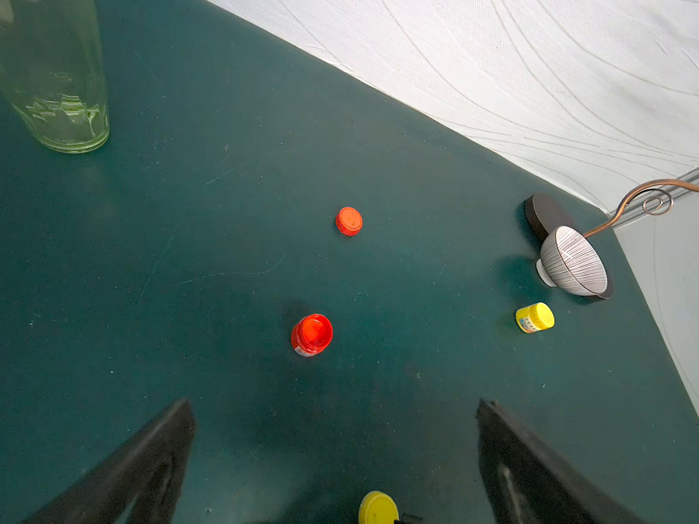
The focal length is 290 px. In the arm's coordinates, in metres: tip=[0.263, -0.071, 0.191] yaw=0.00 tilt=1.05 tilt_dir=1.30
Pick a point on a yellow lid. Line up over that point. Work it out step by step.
Yellow lid: at (375, 505)
Where the gripper would land: (246, 428)
Error right in the picture ~ 0.107 m
Error up in the picture ~ -0.051 m
Picture right, in the arm's axes = (cos(yaw), sin(yaw)) = (cos(0.00), sin(0.00)) = (1.000, 0.000)
Picture up, in the arm's axes = (-sin(yaw), cos(yaw)) = (0.000, 1.000)
Move = error right * picture right + error up * picture up = 0.107 * (1.000, 0.000) + (-0.051) * (0.000, 1.000) = (0.107, -0.051) m
Target = tip + move = (0.263, -0.071) + (0.107, -0.051) = (0.370, -0.122) m
Distance to move = sqrt(0.107**2 + (-0.051)**2) = 0.119 m
Lined up to begin with (within 0.02 m)? 0.119 >= 0.02, so no
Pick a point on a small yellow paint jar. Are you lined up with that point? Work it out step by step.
Small yellow paint jar: at (535, 317)
Where the gripper would land: (246, 428)
Error right in the picture ~ 0.363 m
Error up in the picture ~ 0.124 m
Picture right, in the arm's axes = (cos(yaw), sin(yaw)) = (cos(0.00), sin(0.00)) = (1.000, 0.000)
Picture up, in the arm's axes = (-sin(yaw), cos(yaw)) = (0.000, 1.000)
Move = error right * picture right + error up * picture up = 0.363 * (1.000, 0.000) + 0.124 * (0.000, 1.000) = (0.363, 0.124) m
Target = tip + move = (0.263, -0.071) + (0.363, 0.124) = (0.626, 0.053) m
Distance to move = sqrt(0.363**2 + 0.124**2) = 0.384 m
Lined up (within 0.02 m)? 0.384 >= 0.02, so no
